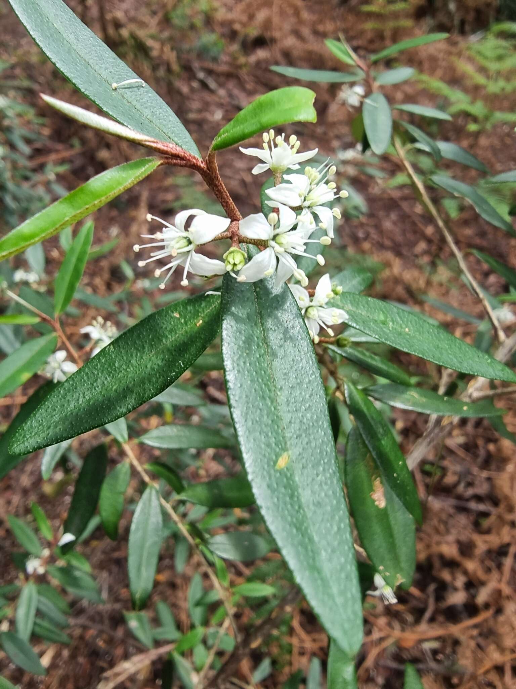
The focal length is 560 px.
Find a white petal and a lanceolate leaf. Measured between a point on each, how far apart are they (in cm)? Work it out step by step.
White petal: pixel (207, 227), depth ≈ 7.5 cm
Lanceolate leaf: pixel (291, 446), depth ≈ 6.9 cm
Gap across the image ≈ 3.0 cm
Depth gap = 7.5 − 6.9 = 0.6 cm
Total distance = √(gap across the image² + depth gap²) = √(3.0² + 0.6²) = 3.1 cm
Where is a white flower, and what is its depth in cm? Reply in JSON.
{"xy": [186, 244], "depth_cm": 8.1}
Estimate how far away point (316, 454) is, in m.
0.070
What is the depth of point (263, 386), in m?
0.072
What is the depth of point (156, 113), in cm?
8.0
